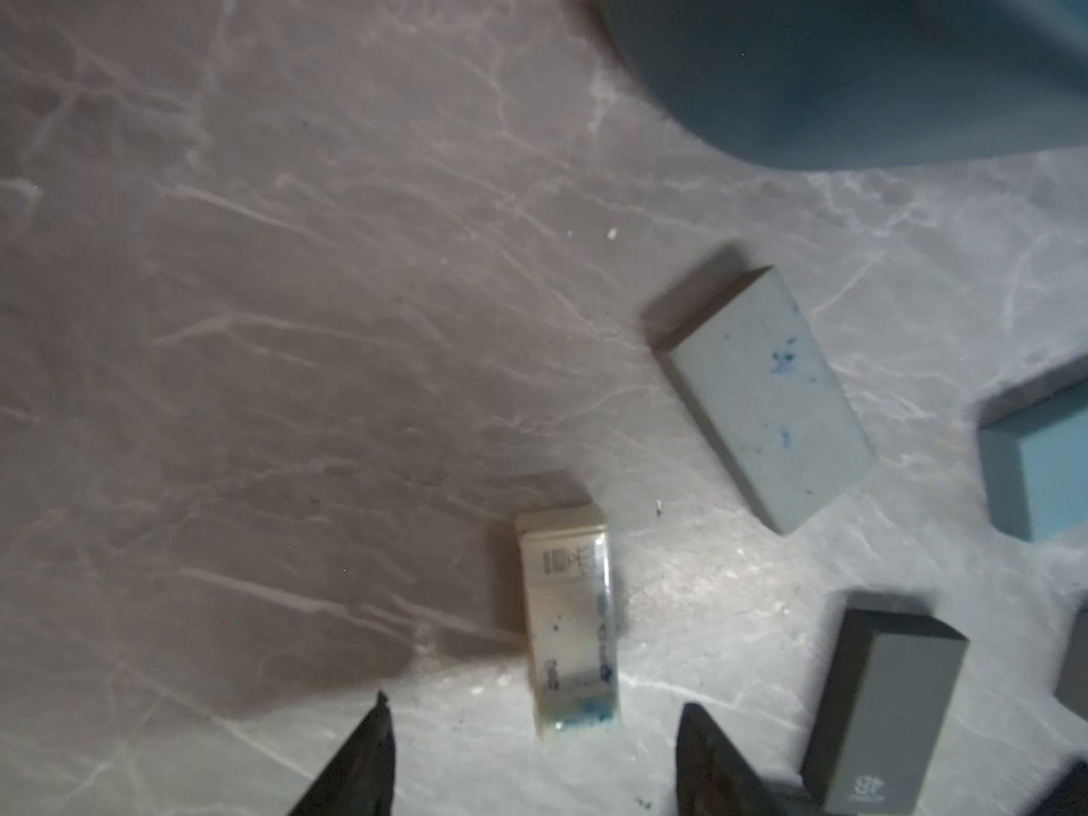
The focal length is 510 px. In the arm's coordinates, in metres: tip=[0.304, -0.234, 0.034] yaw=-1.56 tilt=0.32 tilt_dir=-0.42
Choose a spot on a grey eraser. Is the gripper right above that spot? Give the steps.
Grey eraser: pixel (901, 653)
Spot straight below the gripper: (535, 708)
Error right in the picture ≈ 0.082 m
Error up in the picture ≈ 0.004 m
Picture right, in the arm's axes = (cos(yaw), sin(yaw)) = (cos(-1.56), sin(-1.56)) = (0.011, -1.000)
Picture up, in the arm's axes = (-sin(yaw), cos(yaw)) = (1.000, 0.011)
Move = error right × picture right + error up × picture up = 0.082 × (0.011, -1.000) + 0.004 × (1.000, 0.011) = (0.005, -0.082) m
New position = tip + move = (0.304, -0.234) + (0.005, -0.082) = (0.309, -0.316) m
Distance to move = √(0.005² + (-0.082)²) = 0.082 m
Lined up (within 0.02 m)? 0.082 ≥ 0.02, so no
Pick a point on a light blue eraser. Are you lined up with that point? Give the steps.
Light blue eraser: pixel (755, 379)
Spot straight below the gripper: (535, 708)
Error right in the picture ≈ 0.042 m
Error up in the picture ≈ 0.062 m
Picture right, in the arm's axes = (cos(yaw), sin(yaw)) = (cos(-1.56), sin(-1.56)) = (0.011, -1.000)
Picture up, in the arm's axes = (-sin(yaw), cos(yaw)) = (1.000, 0.011)
Move = error right × picture right + error up × picture up = 0.042 × (0.011, -1.000) + 0.062 × (1.000, 0.011) = (0.062, -0.041) m
New position = tip + move = (0.304, -0.234) + (0.062, -0.041) = (0.366, -0.275) m
Distance to move = √(0.062² + (-0.041)²) = 0.074 m
Lined up (within 0.02 m)? 0.074 ≥ 0.02, so no
